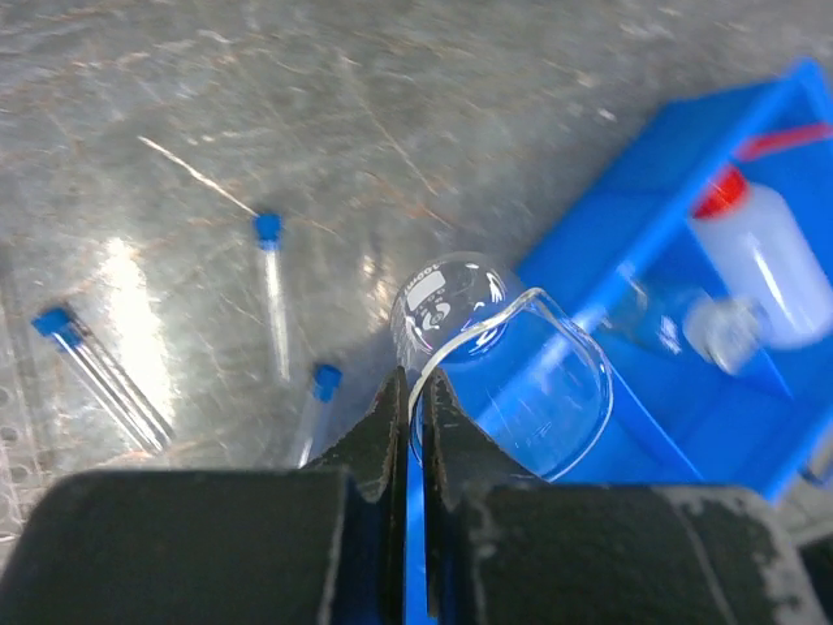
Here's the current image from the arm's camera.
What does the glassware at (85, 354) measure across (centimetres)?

About 1.7 cm.

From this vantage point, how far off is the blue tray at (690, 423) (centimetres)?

About 36.8 cm.

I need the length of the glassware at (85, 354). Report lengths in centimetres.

About 8.5 cm.

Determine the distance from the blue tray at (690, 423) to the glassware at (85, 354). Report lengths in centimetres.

About 38.1 cm.

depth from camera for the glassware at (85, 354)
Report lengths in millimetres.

About 237 mm.

